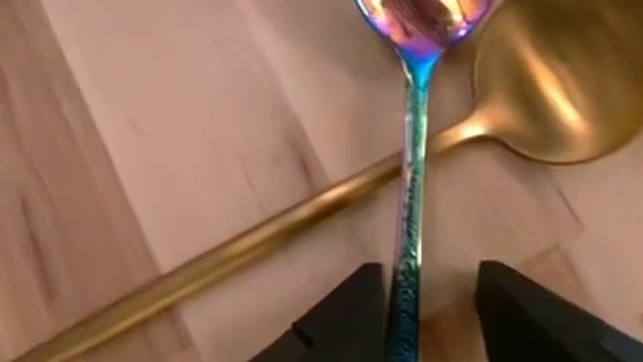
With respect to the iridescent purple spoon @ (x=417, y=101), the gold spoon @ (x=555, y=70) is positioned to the right in the frame.
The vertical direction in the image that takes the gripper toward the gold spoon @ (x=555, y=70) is up.
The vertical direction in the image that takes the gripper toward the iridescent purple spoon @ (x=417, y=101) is up.
